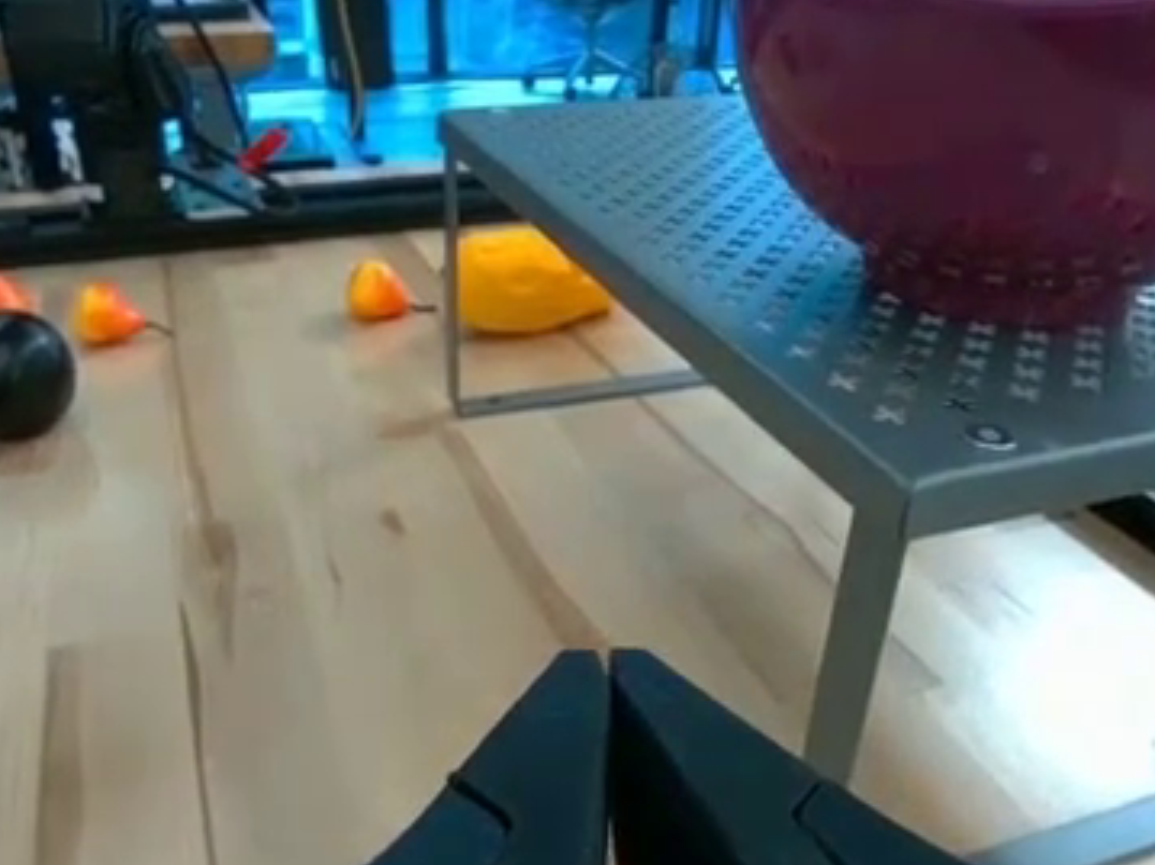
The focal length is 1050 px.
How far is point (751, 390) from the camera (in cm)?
22.3
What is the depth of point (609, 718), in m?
0.089
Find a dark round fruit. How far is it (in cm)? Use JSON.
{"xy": [4, 374], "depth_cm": 45.2}
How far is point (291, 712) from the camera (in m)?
0.324
